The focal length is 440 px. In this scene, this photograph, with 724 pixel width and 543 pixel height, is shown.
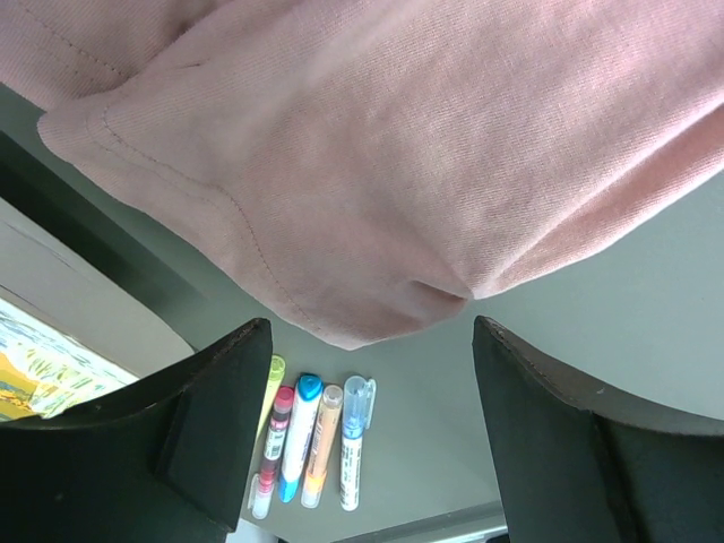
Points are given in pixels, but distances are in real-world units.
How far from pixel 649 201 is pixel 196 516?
135 millimetres

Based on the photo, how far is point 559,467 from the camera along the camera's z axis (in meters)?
0.080

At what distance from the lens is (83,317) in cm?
14.2

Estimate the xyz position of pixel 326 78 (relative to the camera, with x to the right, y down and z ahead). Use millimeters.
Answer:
(-10, -48, 109)

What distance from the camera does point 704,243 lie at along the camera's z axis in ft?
0.532

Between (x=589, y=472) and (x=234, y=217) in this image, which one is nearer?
(x=589, y=472)

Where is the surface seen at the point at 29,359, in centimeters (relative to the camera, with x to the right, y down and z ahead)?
(-11.2, 2.9, 14.4)

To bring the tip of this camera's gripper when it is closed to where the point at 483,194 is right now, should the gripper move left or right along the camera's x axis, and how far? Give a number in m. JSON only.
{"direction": "right", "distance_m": 0.030}

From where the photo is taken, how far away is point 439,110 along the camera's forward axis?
0.112 meters

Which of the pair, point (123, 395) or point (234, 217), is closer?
point (123, 395)

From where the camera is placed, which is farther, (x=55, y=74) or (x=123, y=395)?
(x=55, y=74)

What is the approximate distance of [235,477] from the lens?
4.43 inches

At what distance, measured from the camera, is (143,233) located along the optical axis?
0.171 meters

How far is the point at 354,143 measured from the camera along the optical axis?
0.395ft

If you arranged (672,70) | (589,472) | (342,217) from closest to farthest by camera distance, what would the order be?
(589,472) < (672,70) < (342,217)

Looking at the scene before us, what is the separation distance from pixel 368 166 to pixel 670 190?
8.1cm

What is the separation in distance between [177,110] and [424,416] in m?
0.193

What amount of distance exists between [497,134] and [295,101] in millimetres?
52

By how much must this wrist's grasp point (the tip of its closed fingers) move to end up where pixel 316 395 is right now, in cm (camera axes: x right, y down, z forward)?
(-2.6, 4.1, 6.7)

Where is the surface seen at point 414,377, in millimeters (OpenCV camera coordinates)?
(23, 52, 218)

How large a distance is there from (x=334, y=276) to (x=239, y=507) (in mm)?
71

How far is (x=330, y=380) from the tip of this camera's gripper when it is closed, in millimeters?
84

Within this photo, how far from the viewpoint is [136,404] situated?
0.078m

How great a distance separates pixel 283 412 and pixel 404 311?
0.376 ft

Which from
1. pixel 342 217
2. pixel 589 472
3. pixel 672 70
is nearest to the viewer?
pixel 589 472

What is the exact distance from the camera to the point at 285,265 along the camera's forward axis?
5.72 inches

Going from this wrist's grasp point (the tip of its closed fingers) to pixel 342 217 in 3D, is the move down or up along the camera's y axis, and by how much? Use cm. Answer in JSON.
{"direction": "up", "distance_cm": 3.6}
